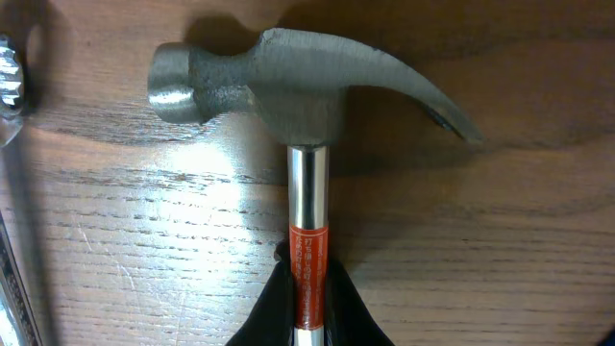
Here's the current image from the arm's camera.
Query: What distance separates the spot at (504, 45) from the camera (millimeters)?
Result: 69
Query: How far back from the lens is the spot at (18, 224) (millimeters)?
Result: 95
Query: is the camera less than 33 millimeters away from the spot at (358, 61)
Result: No.
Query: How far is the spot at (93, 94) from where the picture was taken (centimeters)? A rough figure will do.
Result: 8
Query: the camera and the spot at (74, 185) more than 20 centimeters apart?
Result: No.
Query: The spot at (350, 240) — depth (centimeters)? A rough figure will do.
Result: 9
